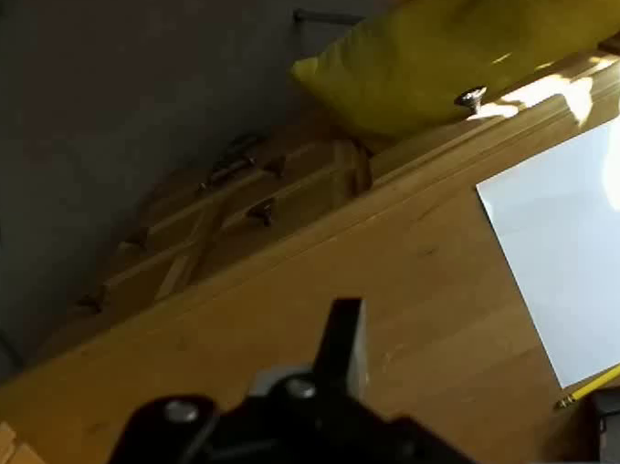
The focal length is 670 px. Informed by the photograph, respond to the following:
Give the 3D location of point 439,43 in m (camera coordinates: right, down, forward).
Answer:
(0.145, -0.212, 0.737)

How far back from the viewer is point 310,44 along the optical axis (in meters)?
1.228

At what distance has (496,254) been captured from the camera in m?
0.537

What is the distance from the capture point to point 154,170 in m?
1.314

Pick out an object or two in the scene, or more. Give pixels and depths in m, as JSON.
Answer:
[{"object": "yellow cushion", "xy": [472, 35], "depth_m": 0.723}, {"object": "wooden roll-top desk", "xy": [417, 271], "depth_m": 0.545}, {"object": "dark floor", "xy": [125, 70], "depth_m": 1.266}]

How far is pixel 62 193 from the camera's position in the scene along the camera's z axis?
52.70 inches

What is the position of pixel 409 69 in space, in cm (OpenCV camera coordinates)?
(11.2, -18.3, 74.4)

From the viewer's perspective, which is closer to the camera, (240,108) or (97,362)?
(97,362)

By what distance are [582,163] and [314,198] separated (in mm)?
236

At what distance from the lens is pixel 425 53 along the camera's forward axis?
29.15 inches

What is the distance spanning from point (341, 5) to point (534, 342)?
82.7 cm

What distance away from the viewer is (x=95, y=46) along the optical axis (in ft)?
4.129

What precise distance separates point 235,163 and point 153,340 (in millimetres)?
445

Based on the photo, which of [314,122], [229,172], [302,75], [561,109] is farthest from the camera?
[314,122]

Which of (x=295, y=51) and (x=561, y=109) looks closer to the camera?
(x=561, y=109)

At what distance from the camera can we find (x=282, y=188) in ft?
2.365

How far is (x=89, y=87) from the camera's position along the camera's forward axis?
1279 millimetres

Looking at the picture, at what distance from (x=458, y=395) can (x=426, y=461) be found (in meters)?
0.523
